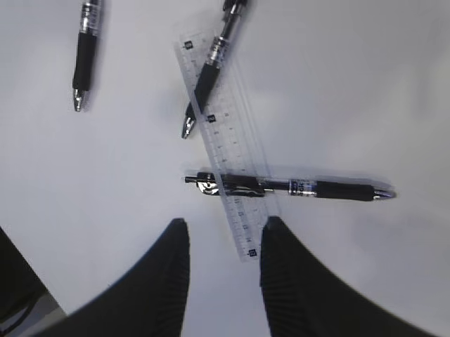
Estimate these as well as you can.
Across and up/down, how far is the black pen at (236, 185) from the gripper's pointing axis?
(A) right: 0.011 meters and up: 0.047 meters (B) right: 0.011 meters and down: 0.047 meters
B
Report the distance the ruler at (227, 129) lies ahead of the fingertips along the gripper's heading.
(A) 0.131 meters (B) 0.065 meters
A
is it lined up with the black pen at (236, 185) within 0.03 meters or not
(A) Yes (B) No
B
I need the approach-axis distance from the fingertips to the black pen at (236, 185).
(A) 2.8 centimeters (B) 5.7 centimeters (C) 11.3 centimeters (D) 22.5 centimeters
C
